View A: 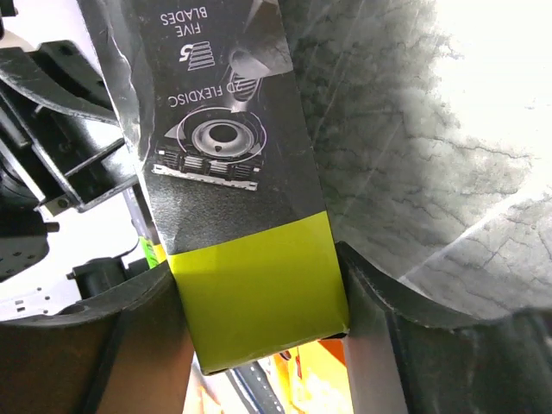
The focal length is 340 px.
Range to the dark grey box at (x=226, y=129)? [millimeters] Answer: The dark grey box at (x=226, y=129) sits about 104 mm away.
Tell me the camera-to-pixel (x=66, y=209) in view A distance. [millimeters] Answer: Approximately 205 mm.
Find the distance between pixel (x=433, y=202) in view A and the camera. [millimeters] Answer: The camera is 119 mm from pixel (x=433, y=202) in view A.
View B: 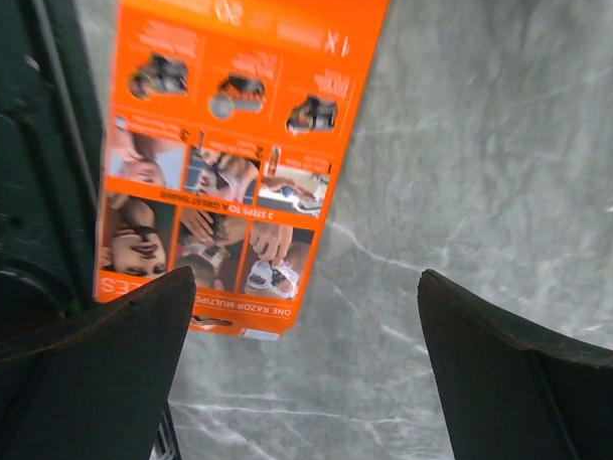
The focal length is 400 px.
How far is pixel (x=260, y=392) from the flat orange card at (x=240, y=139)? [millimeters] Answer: Estimated: 171 mm.
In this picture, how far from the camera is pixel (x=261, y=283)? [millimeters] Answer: Roughly 197 mm.
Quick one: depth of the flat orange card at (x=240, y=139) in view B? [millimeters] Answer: I'd estimate 168 mm.
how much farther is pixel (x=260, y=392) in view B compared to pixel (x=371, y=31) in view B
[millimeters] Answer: Close to 101 mm.
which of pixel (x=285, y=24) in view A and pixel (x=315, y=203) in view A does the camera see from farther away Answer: Pixel (x=285, y=24) in view A is farther.
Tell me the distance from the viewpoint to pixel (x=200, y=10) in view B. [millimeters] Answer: That's 148 mm.
